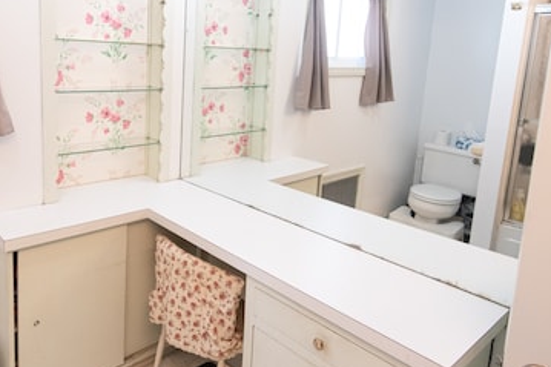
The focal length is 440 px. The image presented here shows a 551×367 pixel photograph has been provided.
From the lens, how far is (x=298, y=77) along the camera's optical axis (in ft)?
6.08

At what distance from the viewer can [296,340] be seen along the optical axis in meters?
1.41

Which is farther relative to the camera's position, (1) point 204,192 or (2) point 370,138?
(1) point 204,192

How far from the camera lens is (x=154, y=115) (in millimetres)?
2154

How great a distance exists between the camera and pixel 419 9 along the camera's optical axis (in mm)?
1483

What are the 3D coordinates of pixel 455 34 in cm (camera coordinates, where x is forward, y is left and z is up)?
(143, -54, 46)

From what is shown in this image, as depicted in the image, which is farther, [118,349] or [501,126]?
[118,349]

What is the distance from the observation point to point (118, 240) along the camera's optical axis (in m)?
1.82

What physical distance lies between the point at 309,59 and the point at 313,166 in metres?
0.44

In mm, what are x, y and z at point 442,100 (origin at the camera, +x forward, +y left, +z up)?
(1474, -508, 269)

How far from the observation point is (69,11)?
5.68 feet

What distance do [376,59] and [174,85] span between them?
1.01m

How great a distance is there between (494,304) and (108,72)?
1.71 m

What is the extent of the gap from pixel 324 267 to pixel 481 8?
912 millimetres

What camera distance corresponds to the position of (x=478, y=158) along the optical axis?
1445mm

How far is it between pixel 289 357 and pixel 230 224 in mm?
546

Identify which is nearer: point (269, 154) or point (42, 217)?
point (42, 217)

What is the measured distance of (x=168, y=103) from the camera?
2111 mm

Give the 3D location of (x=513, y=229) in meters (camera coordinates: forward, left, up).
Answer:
(1.45, -0.67, -0.12)

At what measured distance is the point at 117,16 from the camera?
1.90 meters

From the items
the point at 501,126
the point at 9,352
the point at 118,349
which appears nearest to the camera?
the point at 501,126

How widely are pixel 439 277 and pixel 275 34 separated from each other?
1.14 m

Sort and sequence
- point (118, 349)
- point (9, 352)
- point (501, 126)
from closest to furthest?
point (501, 126) < point (9, 352) < point (118, 349)
